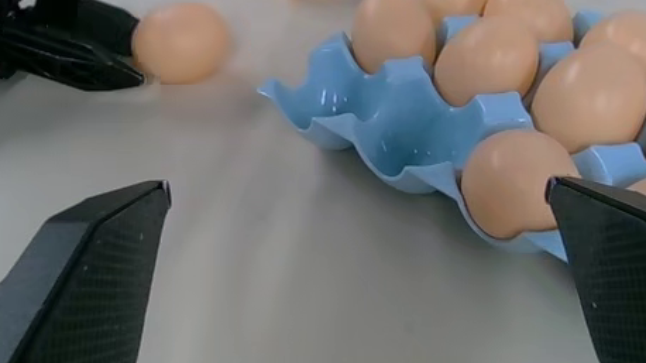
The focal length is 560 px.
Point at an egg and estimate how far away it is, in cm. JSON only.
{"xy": [508, 170], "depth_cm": 18.1}
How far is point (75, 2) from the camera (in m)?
0.304
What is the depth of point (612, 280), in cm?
8.2
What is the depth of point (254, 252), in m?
0.222
